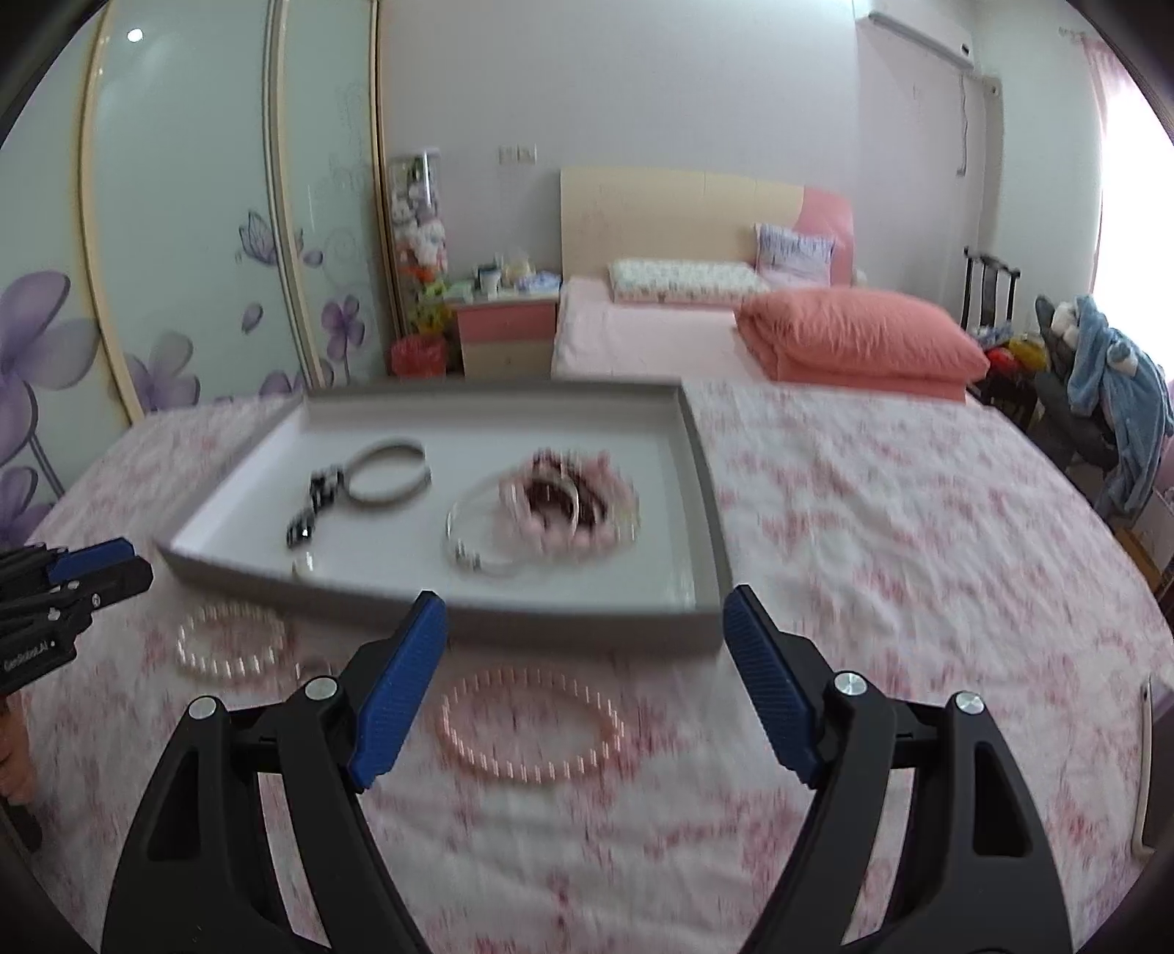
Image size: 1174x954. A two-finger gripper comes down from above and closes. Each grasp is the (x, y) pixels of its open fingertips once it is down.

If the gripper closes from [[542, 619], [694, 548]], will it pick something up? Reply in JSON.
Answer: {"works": false, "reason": "misses"}

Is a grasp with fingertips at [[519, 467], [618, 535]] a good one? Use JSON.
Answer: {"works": false, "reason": "finger_hits_object"}

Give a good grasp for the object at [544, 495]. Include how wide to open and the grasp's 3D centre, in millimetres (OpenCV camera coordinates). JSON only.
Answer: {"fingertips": [[489, 507], [645, 500]], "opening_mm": 90, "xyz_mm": [-11, 16, 257]}

